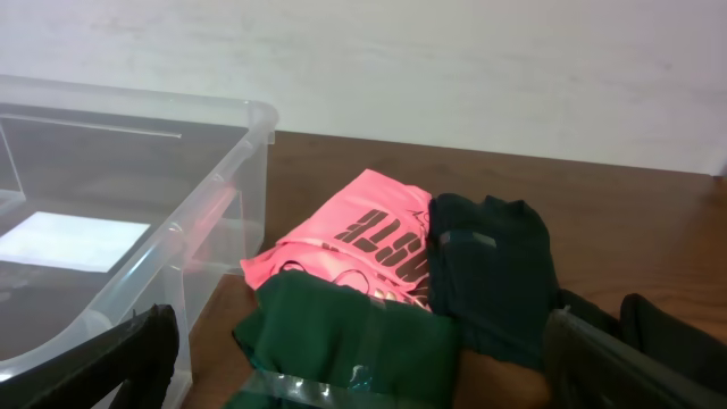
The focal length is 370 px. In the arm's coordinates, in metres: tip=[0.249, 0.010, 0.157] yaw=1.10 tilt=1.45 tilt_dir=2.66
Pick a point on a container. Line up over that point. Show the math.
Container: pixel (134, 165)
Where the gripper would land: below the image
Offset right in the image ≈ -0.247 m
Offset up in the image ≈ 0.304 m
Image right, in the arm's axes = (cos(yaw), sin(yaw)) = (cos(1.10), sin(1.10)) = (0.454, 0.891)
Image up, in the arm's axes = (-sin(yaw), cos(yaw)) = (-0.891, 0.454)
Move = offset right × image right + offset up × image up = -0.247 × (0.454, 0.891) + 0.304 × (-0.891, 0.454) = (-0.383, -0.082) m
New position = tip + move = (0.249, 0.010) + (-0.383, -0.082) = (-0.134, -0.072) m
Distance to move = √((-0.383)² + (-0.082)²) = 0.392 m
Lined up already (within 0.02 m)? 0.392 ≥ 0.02, so no
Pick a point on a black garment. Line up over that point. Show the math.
Black garment: pixel (493, 282)
Where the gripper would land: below the image
Offset right in the image ≈ 0.116 m
Offset up in the image ≈ 0.165 m
Image right, in the arm's axes = (cos(yaw), sin(yaw)) = (cos(1.10), sin(1.10)) = (0.454, 0.891)
Image up, in the arm's axes = (-sin(yaw), cos(yaw)) = (-0.891, 0.454)
Move = offset right × image right + offset up × image up = 0.116 × (0.454, 0.891) + 0.165 × (-0.891, 0.454) = (-0.094, 0.178) m
New position = tip + move = (0.249, 0.010) + (-0.094, 0.178) = (0.155, 0.188) m
Distance to move = √((-0.094)² + 0.178²) = 0.201 m
Lined up already (within 0.02 m)? 0.201 ≥ 0.02, so no
